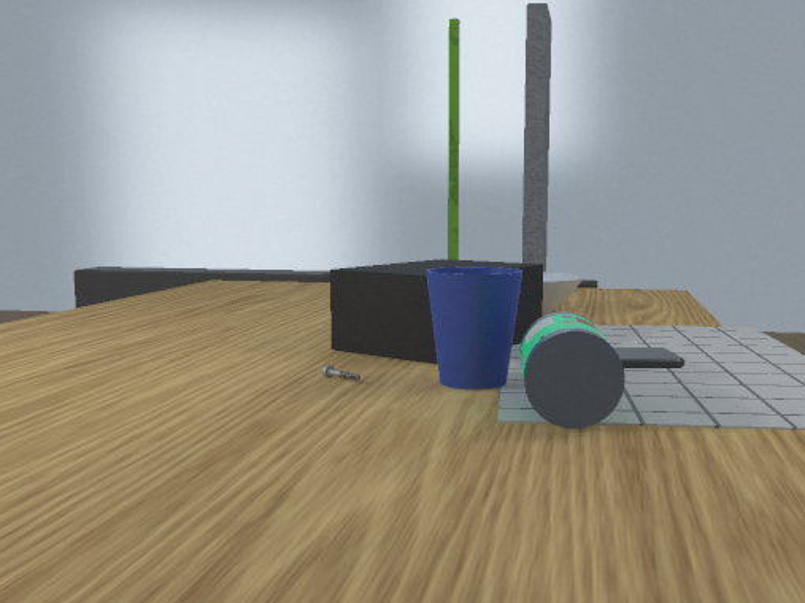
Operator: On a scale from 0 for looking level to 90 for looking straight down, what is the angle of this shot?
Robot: 7 degrees.
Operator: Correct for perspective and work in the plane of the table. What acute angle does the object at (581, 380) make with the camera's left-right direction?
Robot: 84 degrees.
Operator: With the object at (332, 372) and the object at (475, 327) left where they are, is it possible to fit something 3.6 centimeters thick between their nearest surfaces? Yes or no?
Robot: Yes.
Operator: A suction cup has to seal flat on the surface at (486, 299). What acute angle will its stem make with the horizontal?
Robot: 7 degrees.
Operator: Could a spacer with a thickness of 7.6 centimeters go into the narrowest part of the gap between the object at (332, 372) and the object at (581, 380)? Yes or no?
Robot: Yes.
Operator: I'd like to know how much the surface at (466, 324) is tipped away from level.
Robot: 83 degrees.
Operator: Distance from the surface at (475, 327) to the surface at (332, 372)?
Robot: 14.3 centimeters.
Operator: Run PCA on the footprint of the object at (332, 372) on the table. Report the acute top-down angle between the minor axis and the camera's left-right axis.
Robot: 44 degrees.
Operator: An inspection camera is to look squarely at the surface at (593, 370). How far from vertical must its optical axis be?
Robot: 90 degrees.
